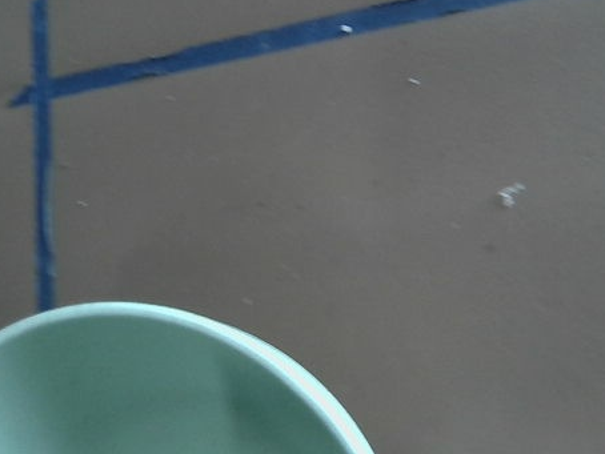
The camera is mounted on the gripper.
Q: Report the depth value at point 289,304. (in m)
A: 0.242 m.
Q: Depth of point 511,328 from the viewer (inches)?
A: 8.3 in.
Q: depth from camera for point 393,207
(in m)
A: 0.231 m.
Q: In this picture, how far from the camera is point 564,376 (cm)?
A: 20.3 cm.
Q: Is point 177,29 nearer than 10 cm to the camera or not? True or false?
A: False.
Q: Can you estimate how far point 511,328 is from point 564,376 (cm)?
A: 2.3 cm.
